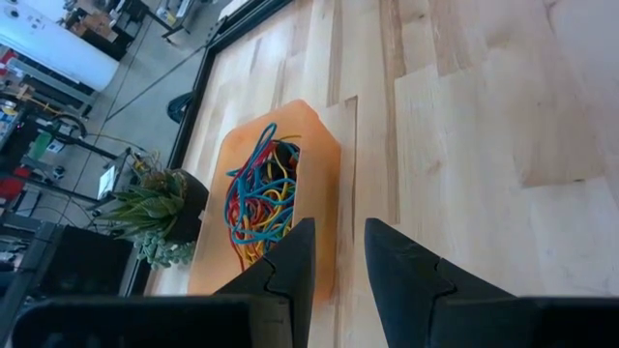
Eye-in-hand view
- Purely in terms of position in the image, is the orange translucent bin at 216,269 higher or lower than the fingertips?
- lower
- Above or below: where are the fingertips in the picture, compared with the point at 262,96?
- below
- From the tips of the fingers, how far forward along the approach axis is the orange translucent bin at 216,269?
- approx. 17 centimetres
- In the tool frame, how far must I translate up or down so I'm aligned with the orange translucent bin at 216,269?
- down by 14 centimetres
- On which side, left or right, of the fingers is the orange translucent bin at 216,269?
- left
